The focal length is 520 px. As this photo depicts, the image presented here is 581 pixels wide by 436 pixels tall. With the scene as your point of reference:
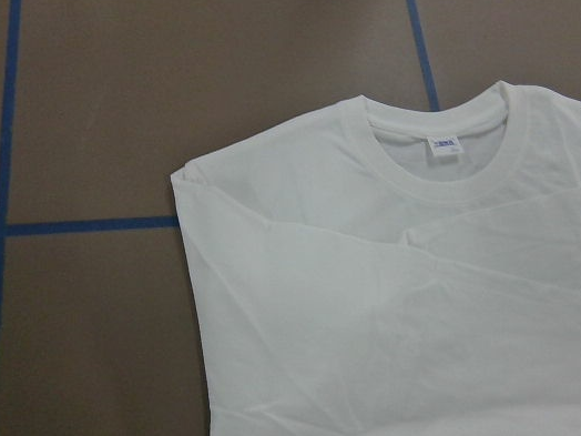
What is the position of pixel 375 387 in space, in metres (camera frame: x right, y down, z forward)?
(0.066, 0.133, 0.398)

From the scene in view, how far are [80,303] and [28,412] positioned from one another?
0.09m

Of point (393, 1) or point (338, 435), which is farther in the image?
point (393, 1)

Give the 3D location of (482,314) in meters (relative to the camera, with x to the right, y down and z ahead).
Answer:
(0.163, 0.082, 0.433)

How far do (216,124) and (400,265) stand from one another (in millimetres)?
212

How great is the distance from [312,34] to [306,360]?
0.33m

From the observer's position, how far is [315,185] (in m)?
0.47

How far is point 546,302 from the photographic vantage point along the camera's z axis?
443 mm

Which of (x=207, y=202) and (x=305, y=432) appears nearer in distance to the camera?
(x=305, y=432)

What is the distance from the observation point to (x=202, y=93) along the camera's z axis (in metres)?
0.49

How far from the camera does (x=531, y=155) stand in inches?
19.79

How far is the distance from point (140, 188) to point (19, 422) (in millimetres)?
205

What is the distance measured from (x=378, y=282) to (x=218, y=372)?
150 millimetres

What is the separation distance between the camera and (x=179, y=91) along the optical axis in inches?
19.39

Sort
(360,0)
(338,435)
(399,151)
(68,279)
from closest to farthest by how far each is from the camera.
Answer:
(338,435) < (68,279) < (399,151) < (360,0)

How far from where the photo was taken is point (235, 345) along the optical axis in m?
0.41

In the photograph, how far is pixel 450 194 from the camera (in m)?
0.48

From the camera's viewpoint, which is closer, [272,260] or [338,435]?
[338,435]

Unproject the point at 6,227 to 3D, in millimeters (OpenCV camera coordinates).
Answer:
(-236, 8, 430)

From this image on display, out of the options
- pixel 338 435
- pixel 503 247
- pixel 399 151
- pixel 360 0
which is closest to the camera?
pixel 338 435

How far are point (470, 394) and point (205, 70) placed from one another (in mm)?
375

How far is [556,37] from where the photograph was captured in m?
0.56

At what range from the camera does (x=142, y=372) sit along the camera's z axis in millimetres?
399
